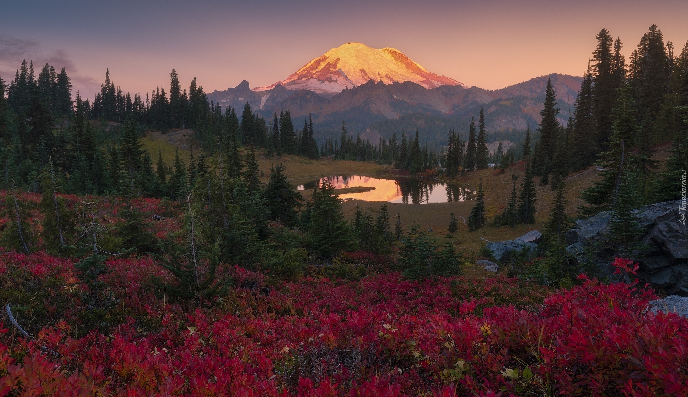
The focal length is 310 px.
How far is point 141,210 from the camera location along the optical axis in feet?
99.9

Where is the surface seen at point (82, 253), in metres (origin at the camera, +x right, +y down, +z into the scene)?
(-6.38, 1.35, 7.45)

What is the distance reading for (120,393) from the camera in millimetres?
2740

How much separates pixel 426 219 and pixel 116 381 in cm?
4888

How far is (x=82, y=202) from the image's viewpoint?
8.19 metres

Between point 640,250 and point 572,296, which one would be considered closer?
point 572,296

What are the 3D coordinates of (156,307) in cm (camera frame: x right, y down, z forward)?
(-387, 225, 632)

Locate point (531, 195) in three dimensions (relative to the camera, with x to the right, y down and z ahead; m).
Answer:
(25.57, -0.35, 41.59)

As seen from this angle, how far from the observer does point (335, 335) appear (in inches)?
176

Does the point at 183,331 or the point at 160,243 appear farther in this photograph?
the point at 160,243

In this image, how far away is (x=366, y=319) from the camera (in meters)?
4.96

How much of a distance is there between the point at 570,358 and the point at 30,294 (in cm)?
932

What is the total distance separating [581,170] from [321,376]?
6100 centimetres

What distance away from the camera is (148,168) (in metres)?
53.3

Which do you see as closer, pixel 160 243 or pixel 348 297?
pixel 160 243

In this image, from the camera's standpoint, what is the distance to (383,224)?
3023 cm

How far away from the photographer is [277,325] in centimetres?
578

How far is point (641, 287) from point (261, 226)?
733 inches

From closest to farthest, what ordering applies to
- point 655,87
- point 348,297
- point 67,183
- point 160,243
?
1. point 160,243
2. point 348,297
3. point 67,183
4. point 655,87

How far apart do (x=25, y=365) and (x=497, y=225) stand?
47031 mm

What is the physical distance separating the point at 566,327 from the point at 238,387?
11.4 ft

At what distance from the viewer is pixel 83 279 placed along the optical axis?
661 cm

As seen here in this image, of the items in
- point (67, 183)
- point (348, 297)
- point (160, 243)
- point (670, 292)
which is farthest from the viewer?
point (67, 183)
